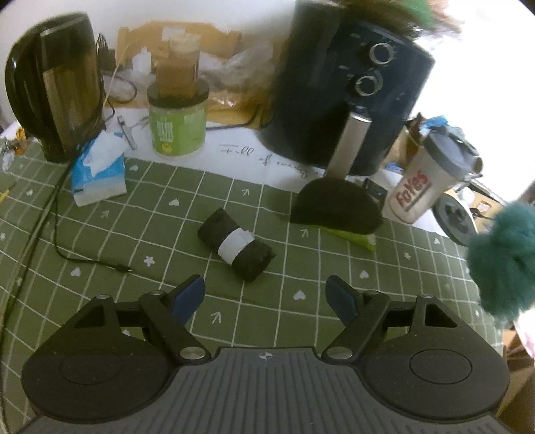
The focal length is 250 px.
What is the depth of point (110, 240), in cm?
27.4
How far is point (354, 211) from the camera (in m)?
0.31
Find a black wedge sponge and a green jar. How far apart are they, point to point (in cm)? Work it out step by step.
Black wedge sponge: pixel (337, 204), depth: about 31.3 cm
Green jar: pixel (177, 119), depth: about 31.5 cm
Difference across the image: about 24.9 cm
Depth difference = 31.5 - 31.3 = 0.2 cm
Straight-line distance = sqrt(difference across the image^2 + depth difference^2) = sqrt(24.9^2 + 0.2^2) = 24.9 cm
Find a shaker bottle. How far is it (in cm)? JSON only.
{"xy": [444, 160], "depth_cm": 27.1}
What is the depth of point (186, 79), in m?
0.28
